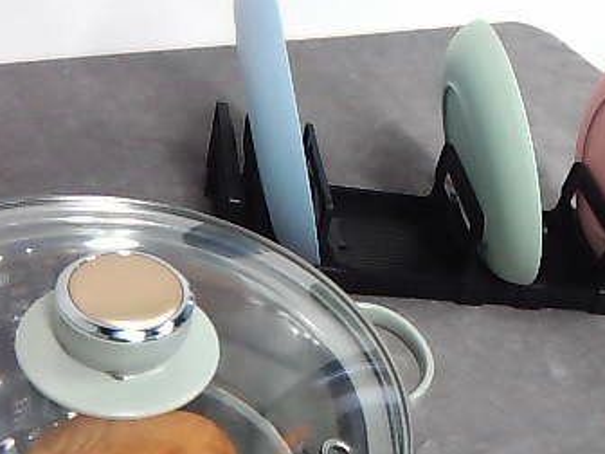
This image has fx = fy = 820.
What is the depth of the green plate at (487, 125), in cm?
59.1
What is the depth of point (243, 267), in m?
0.406
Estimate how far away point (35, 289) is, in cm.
37.9
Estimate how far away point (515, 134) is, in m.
0.534
